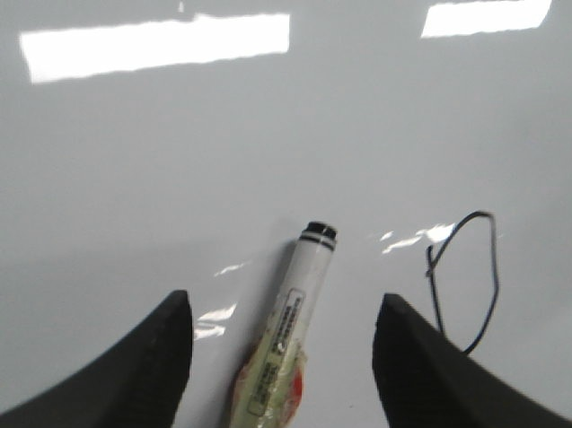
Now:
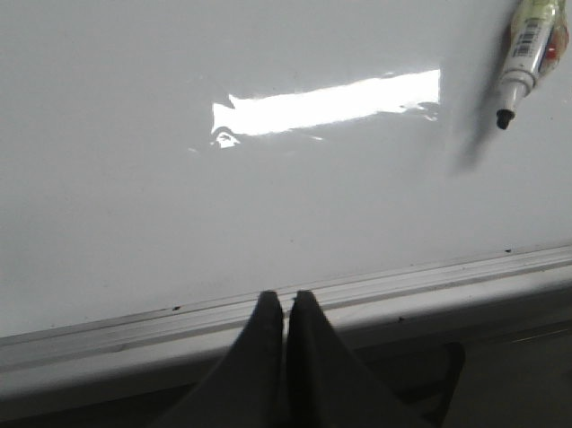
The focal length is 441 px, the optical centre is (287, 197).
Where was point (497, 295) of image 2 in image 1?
out of view
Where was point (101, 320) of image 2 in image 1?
out of view
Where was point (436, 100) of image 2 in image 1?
out of view
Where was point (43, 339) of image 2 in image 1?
out of view
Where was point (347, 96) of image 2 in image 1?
out of view
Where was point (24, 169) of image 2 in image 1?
out of view
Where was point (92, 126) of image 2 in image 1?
out of view
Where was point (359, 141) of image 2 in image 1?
out of view
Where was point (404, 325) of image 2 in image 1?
out of view
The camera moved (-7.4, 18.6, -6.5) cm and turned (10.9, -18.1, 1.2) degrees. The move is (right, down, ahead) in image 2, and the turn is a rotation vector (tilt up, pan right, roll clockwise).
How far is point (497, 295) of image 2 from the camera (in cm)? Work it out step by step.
Same point in image 1: out of view, so can't triangulate
Estimated depth ≈ 17.6 cm
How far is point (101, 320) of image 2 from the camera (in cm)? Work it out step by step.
Same point in image 1: out of view, so can't triangulate
Estimated depth ≈ 15.7 cm
